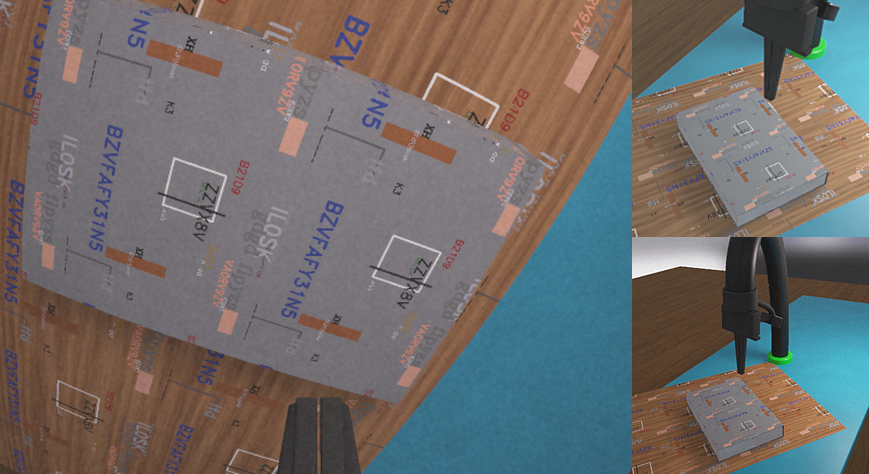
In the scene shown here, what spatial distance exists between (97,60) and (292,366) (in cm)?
19.4

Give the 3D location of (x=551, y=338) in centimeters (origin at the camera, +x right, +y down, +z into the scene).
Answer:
(16.4, 7.1, 30.4)

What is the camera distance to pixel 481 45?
219mm

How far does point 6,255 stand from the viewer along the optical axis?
0.29m

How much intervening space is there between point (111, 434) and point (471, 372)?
30.3 cm

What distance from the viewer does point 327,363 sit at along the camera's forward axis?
27.1 cm

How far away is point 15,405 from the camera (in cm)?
36.7

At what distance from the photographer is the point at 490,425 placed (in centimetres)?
34.6

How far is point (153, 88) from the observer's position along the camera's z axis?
0.661 feet

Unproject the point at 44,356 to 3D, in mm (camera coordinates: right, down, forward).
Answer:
(-215, 93, 332)

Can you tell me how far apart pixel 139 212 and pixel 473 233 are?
6.56 inches

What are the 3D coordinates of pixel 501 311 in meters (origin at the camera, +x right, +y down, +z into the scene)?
(0.120, 0.048, 0.293)

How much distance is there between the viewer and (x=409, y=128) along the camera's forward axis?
0.21 m

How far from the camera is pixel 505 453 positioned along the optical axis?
0.36m

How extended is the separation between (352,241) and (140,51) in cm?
13.4

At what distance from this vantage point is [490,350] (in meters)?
0.31
